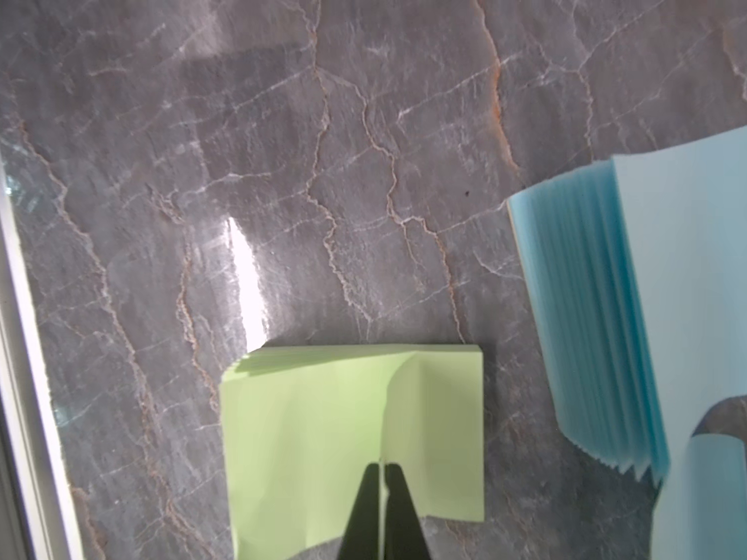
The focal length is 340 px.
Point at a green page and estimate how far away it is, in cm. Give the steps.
Pixel: (322, 409)
Edge pixels: (226, 467), (482, 459)
Size in pixels = √((482 − 226)² + (467 − 459)²) = 256 px
Real size ≈ 8.7 cm
Distance from the camera = focal length × real size / size in pixels = 340 × 8.7 / 256 = 11.6 cm
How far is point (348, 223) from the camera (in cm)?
11.9
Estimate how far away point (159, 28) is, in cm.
11.6
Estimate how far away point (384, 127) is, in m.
0.116
